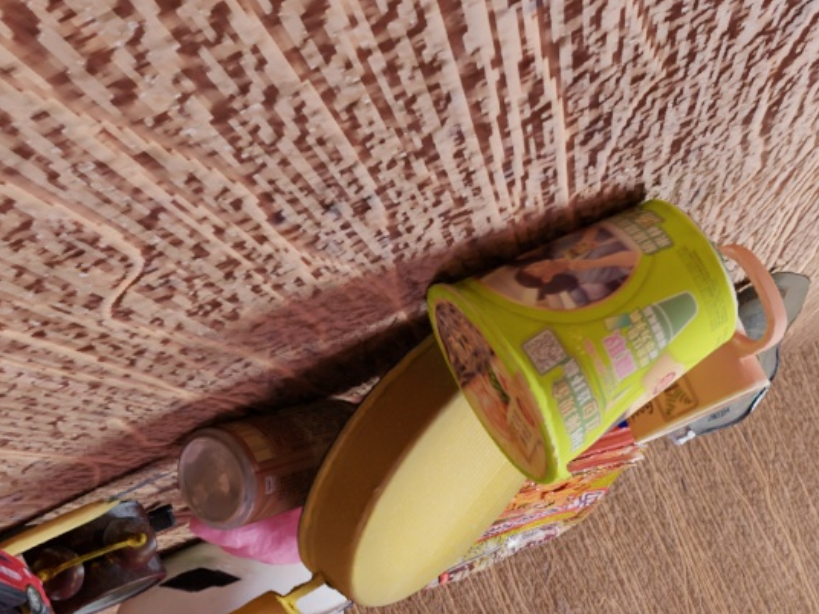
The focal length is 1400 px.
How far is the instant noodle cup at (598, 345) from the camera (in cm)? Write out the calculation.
Opposite edges: (462, 396), (733, 288)
Actual size ≈ 14.2 cm
Size in the image = sqrt((733 - 462)^2 + (396 - 288)^2) = 292 px
Depth = focal length * actual size / size in the image = 1400 * 14.2 / 292 = 68.1 cm
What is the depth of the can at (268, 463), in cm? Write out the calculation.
Opposite edges: (179, 456), (353, 413)
Actual size ≈ 10.3 cm
Size in the image = sqrt((353 - 179)^2 + (456 - 413)^2) = 179 px
Depth = focal length * actual size / size in the image = 1400 * 10.3 / 179 = 80.6 cm
